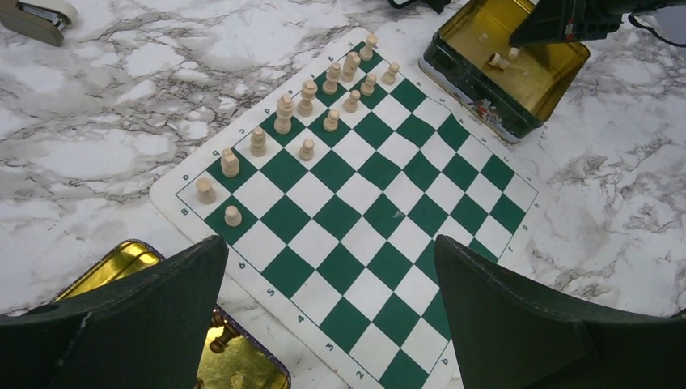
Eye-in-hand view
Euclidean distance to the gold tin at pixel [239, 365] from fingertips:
20 cm
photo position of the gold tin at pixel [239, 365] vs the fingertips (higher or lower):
lower
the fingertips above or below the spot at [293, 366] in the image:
above
